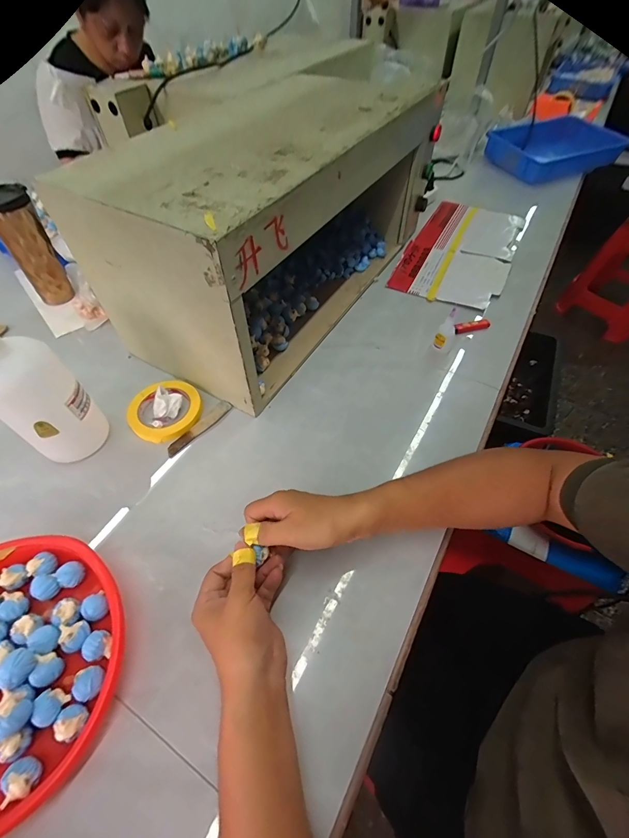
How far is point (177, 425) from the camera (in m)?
0.559
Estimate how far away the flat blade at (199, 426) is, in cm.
55.0
